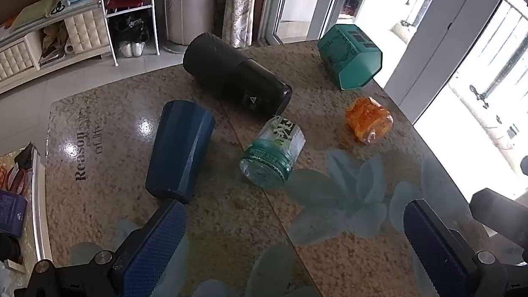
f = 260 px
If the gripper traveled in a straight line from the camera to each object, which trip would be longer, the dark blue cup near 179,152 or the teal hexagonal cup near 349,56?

the teal hexagonal cup

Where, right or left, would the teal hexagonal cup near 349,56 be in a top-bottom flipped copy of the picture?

right

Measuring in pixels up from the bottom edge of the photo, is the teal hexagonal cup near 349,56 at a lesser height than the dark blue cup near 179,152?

no

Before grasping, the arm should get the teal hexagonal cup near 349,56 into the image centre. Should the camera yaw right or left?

right

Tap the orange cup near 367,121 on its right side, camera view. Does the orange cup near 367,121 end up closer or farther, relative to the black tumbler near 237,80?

closer

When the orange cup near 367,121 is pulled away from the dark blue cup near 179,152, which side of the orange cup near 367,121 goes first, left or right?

right

